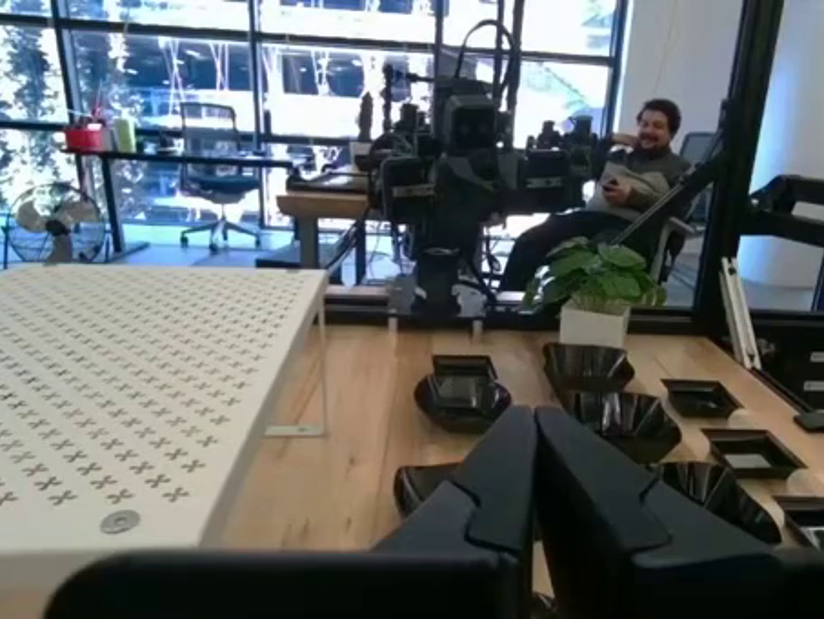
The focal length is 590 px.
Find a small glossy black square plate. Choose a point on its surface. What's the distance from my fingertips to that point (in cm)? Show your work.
Where the fingertips would meet: at (537, 436), depth ≈ 11.0 cm
Small glossy black square plate: at (755, 456), depth ≈ 48.8 cm
Ahead = object depth − fingertip depth = 48.8 − 11.0 = 37.8 cm
Right of the fingertips ≈ 21.7 cm
Down from the fingertips ≈ 8.3 cm
Straight-line distance = √(ahead² + right² + down²) = √(37.8² + 21.7² + 8.3²) = 44.4 cm
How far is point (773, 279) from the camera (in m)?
4.15
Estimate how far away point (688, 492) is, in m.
0.40
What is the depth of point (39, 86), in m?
3.95
